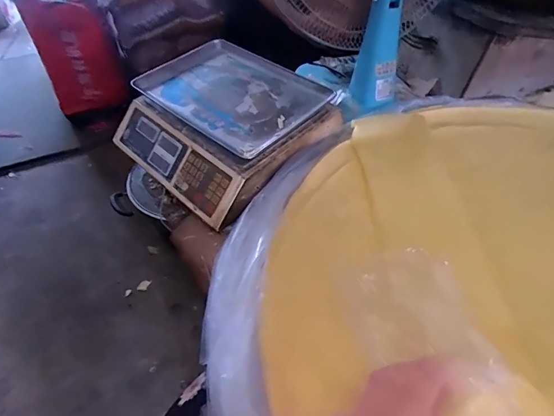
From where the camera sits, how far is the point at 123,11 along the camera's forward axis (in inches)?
53.14

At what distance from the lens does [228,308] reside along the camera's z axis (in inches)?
19.14

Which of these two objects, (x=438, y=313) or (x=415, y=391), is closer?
(x=415, y=391)

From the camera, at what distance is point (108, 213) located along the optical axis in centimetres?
151.0

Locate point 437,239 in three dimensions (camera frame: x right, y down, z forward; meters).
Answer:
(0.239, 0.046, 0.552)

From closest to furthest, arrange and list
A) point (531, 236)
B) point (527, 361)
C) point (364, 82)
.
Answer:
point (527, 361)
point (531, 236)
point (364, 82)

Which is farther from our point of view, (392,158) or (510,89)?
(510,89)

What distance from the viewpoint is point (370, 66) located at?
28.91 inches

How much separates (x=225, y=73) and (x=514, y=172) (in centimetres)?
57.6

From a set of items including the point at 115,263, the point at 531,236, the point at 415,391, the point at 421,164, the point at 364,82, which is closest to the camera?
the point at 415,391

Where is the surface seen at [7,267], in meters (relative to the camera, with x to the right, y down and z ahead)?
(-0.885, 0.195, 1.239)

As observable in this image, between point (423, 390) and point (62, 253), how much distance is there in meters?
1.33

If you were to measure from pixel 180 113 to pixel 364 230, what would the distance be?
0.37m

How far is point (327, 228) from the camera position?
1.887 feet

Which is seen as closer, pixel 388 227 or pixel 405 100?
pixel 388 227

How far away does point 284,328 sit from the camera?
20.97 inches

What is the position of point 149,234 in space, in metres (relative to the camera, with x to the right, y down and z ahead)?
(-0.480, 0.099, 1.419)

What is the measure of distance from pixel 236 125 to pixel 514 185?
49.4 cm

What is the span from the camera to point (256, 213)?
1.887 ft

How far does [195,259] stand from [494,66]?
0.71 meters

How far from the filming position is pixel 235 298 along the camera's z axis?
0.49 metres

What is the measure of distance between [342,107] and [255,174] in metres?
0.28

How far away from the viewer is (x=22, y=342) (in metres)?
1.01
